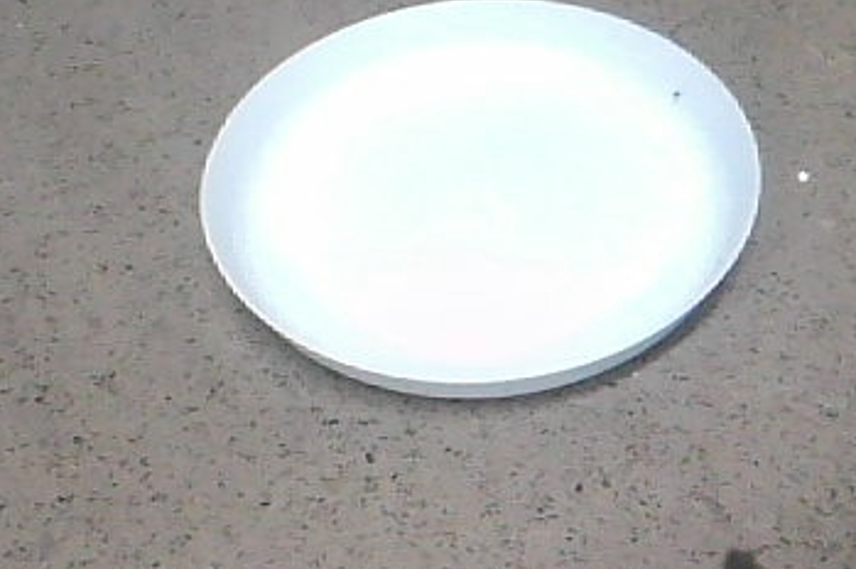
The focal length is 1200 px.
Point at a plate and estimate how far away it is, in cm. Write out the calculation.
Position in the image: (477, 197)
Edges: (202, 198), (756, 198)
Size in pixels = 756 - 202 = 554 px
Real size ≈ 18.2 cm
Depth = focal length * real size / size in pixels = 1200 * 18.2 / 554 = 39.4 cm
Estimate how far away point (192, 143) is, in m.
0.448
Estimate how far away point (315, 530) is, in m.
0.341
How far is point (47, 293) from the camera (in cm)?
40.5
